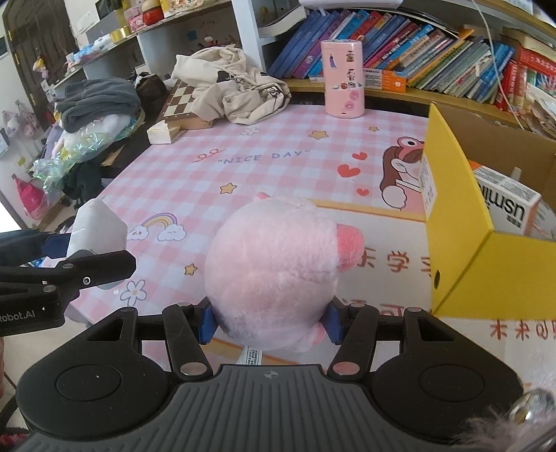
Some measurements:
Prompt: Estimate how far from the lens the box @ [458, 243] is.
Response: 16.5 centimeters

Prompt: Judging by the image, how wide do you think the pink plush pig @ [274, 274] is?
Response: 5.6 centimeters

